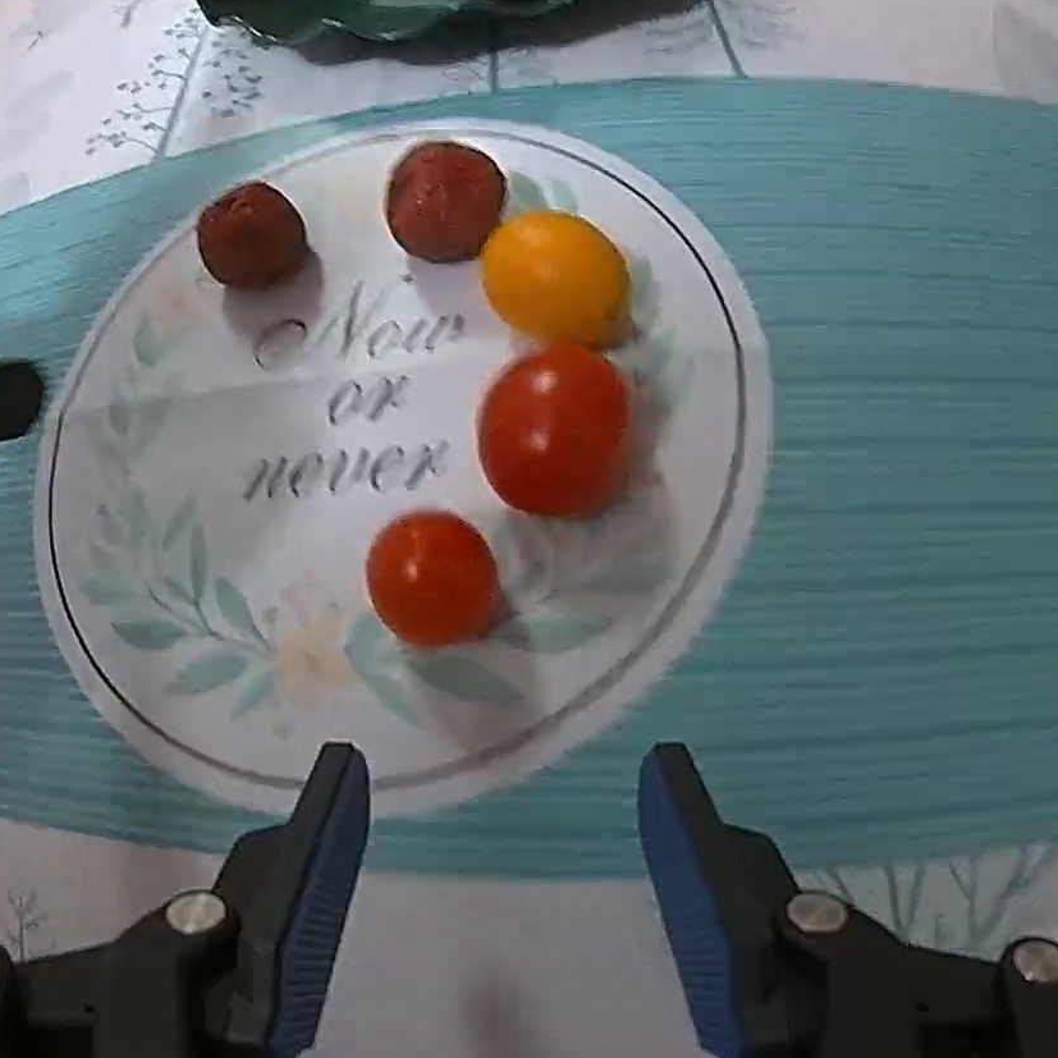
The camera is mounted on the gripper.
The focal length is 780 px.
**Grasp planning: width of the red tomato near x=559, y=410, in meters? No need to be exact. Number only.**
0.03

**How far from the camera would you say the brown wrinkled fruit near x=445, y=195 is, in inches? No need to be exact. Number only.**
7

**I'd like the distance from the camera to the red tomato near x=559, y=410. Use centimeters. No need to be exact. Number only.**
15

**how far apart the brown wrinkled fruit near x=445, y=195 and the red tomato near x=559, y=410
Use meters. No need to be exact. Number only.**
0.07

